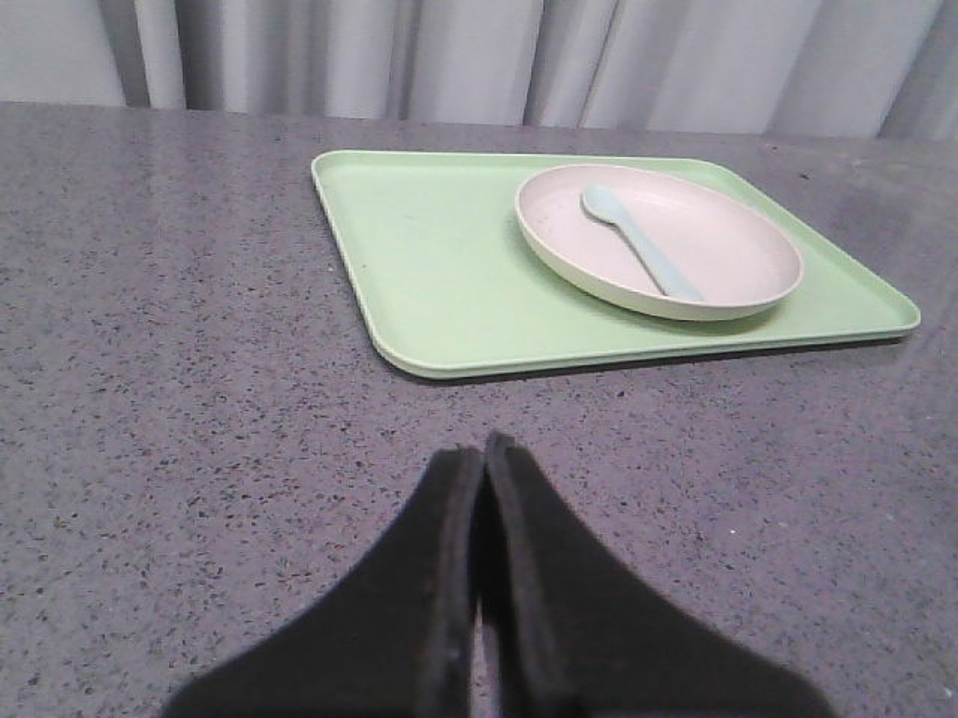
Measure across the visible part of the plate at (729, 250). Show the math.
Physical span ≈ 19.2 cm
Opposite edges: (515, 202), (796, 286)
Apparent span = √((796 − 515)² + (286 − 202)²) = 293 px
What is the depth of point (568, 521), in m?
0.092
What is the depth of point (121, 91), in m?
0.592
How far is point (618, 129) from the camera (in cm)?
76.6
